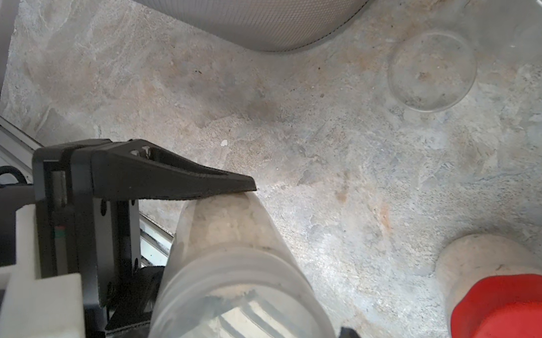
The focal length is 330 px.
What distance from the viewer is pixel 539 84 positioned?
0.285 meters

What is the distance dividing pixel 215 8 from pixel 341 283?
10.70 inches

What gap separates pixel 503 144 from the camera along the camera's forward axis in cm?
29.6

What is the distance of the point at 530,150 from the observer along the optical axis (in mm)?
291

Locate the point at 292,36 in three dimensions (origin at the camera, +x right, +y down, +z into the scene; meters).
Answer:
(0.017, -0.109, 0.293)

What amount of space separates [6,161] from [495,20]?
67.4cm

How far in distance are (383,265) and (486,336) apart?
0.143m

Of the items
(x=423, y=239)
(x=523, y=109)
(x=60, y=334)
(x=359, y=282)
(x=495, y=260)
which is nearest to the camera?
(x=60, y=334)

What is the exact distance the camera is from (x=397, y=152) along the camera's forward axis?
0.323 meters

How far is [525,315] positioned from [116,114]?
44.4 cm

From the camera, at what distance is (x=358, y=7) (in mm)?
299

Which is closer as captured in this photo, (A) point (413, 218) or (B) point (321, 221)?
(A) point (413, 218)

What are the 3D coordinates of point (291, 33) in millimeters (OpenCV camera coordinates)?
(15, -108, 284)

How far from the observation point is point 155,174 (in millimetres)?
155

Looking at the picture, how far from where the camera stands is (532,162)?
291 millimetres

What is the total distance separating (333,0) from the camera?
0.263 metres

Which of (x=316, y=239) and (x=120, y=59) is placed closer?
(x=316, y=239)

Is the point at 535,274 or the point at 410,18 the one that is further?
the point at 410,18

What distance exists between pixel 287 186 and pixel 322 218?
4.7 cm

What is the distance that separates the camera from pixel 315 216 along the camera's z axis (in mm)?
355

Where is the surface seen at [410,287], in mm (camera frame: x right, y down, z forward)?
(126, 102, 331)

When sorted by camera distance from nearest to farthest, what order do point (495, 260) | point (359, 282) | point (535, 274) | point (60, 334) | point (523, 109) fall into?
point (60, 334) < point (535, 274) < point (495, 260) < point (523, 109) < point (359, 282)

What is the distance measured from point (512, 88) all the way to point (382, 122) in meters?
0.099
